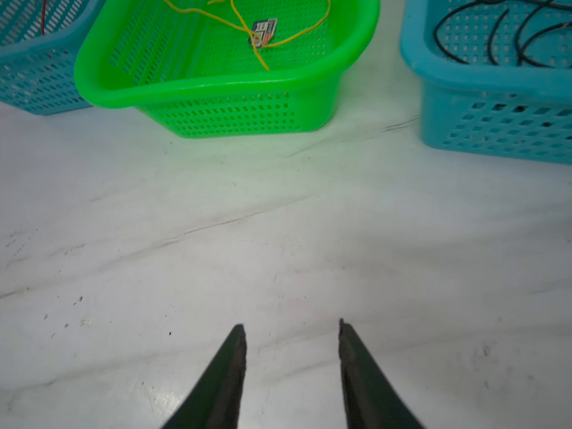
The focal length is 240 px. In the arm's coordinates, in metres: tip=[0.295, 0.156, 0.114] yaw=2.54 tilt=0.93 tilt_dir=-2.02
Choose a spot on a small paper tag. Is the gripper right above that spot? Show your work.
Small paper tag: at (265, 27)
Where the gripper would land: (319, 336)
Error right in the picture ≈ -0.056 m
Error up in the picture ≈ 0.351 m
Picture right, in the arm's axes = (cos(yaw), sin(yaw)) = (cos(2.54), sin(2.54)) = (-0.824, 0.566)
Picture up, in the arm's axes = (-sin(yaw), cos(yaw)) = (-0.566, -0.824)
Move = error right × picture right + error up × picture up = -0.056 × (-0.824, 0.566) + 0.351 × (-0.566, -0.824) = (-0.153, -0.321) m
Target = tip + move = (0.295, 0.156) + (-0.153, -0.321) = (0.142, -0.165) m
Distance to move = √((-0.153)² + (-0.321)²) = 0.356 m
Lined up (within 0.02 m)? 0.356 ≥ 0.02, so no
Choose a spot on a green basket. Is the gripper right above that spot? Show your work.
Green basket: at (169, 63)
Where the gripper would land: (319, 336)
Error right in the picture ≈ -0.169 m
Error up in the picture ≈ 0.281 m
Picture right, in the arm's axes = (cos(yaw), sin(yaw)) = (cos(2.54), sin(2.54)) = (-0.824, 0.566)
Picture up, in the arm's axes = (-sin(yaw), cos(yaw)) = (-0.566, -0.824)
Move = error right × picture right + error up × picture up = -0.169 × (-0.824, 0.566) + 0.281 × (-0.566, -0.824) = (-0.020, -0.327) m
Target = tip + move = (0.295, 0.156) + (-0.020, -0.327) = (0.275, -0.171) m
Distance to move = √((-0.020)² + (-0.327)²) = 0.328 m
Lined up (within 0.02 m)? 0.328 ≥ 0.02, so no
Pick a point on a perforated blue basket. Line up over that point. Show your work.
Perforated blue basket: at (562, 115)
Where the gripper would land: (319, 336)
Error right in the picture ≈ 0.157 m
Error up in the picture ≈ 0.112 m
Picture right, in the arm's axes = (cos(yaw), sin(yaw)) = (cos(2.54), sin(2.54)) = (-0.824, 0.566)
Picture up, in the arm's axes = (-sin(yaw), cos(yaw)) = (-0.566, -0.824)
Move = error right × picture right + error up × picture up = 0.157 × (-0.824, 0.566) + 0.112 × (-0.566, -0.824) = (-0.193, -0.003) m
Target = tip + move = (0.295, 0.156) + (-0.193, -0.003) = (0.102, 0.153) m
Distance to move = √((-0.193)² + (-0.003)²) = 0.193 m
Lined up before moving (within 0.02 m)? 0.193 ≥ 0.02, so no
